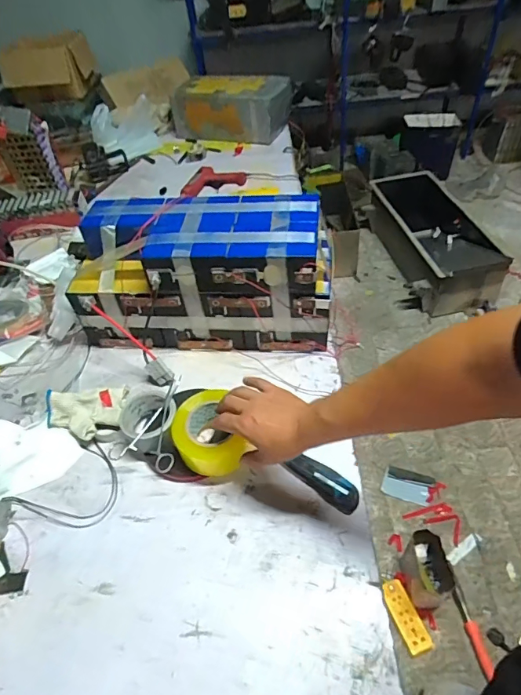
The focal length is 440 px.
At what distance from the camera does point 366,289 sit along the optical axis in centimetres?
205.8

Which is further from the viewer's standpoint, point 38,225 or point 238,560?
point 38,225

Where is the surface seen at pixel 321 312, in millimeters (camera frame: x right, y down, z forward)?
(109, -63, 794)

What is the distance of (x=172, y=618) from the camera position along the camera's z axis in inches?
23.21

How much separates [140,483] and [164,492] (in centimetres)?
4.6

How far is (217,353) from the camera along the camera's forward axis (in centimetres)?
88.9

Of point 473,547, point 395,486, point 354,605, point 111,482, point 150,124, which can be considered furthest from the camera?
point 150,124

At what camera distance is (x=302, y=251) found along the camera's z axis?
2.360 feet

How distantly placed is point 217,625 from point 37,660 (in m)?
0.236

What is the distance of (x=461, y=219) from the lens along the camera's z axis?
7.085ft

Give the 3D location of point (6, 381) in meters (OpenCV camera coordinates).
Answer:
(-0.509, 0.068, 0.887)

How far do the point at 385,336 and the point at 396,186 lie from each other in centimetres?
94.7

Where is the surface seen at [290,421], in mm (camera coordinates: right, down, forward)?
(38, 94, 563)

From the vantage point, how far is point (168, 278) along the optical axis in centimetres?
77.2

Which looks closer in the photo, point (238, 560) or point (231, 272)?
point (238, 560)

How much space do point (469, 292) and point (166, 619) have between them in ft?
5.505

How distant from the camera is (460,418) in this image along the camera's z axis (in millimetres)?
413

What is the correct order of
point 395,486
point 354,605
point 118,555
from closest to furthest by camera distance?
point 354,605
point 118,555
point 395,486

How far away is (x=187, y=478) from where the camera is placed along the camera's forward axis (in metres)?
0.714

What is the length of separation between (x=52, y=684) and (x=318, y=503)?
1.347 ft

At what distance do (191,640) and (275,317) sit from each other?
1.676ft

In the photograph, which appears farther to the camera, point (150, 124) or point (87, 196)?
point (150, 124)

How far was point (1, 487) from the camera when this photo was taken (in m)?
0.712
